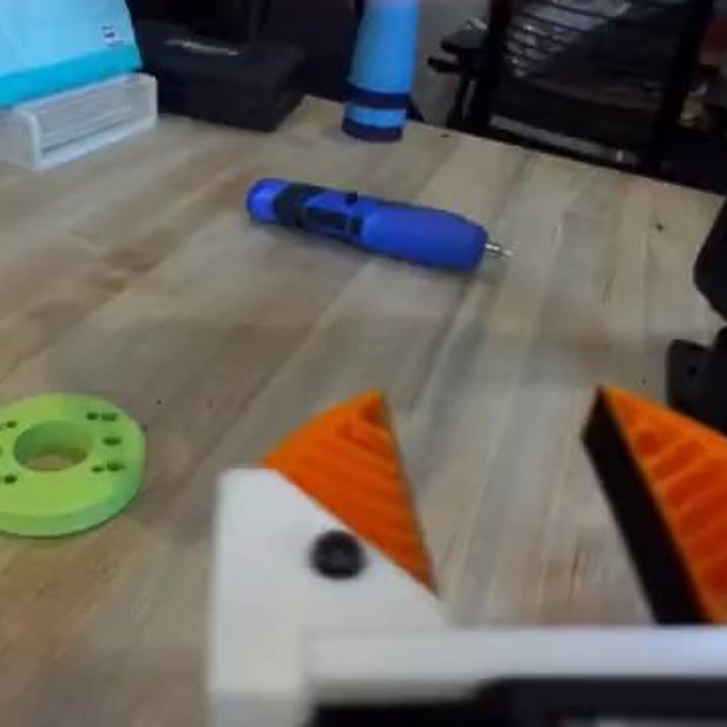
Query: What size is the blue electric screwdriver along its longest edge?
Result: roughly 231 millimeters
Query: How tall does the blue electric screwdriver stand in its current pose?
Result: roughly 41 millimeters
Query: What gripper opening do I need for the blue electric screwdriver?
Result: roughly 42 millimeters
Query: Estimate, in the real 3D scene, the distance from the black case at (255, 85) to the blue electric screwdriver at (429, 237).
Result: roughly 336 millimeters
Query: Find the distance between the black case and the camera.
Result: roughly 813 millimeters
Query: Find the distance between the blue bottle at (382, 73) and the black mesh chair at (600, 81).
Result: roughly 1082 millimeters
